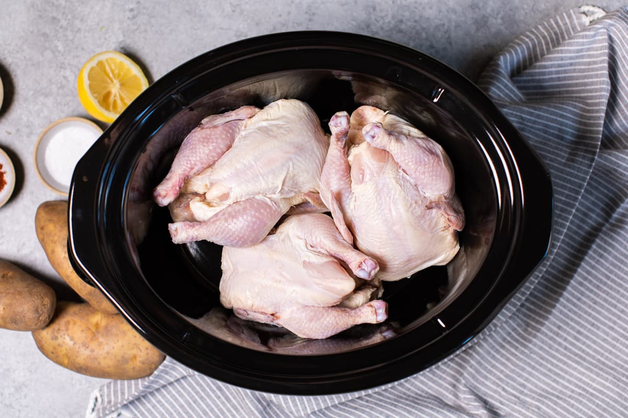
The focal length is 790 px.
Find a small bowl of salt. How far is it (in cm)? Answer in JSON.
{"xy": [63, 150], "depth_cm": 72.0}
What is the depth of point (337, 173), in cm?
56.6
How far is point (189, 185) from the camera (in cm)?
59.2
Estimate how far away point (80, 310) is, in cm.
71.2
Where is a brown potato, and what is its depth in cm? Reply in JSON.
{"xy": [97, 344], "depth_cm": 70.1}
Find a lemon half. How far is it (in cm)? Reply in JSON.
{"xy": [109, 84], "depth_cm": 70.0}
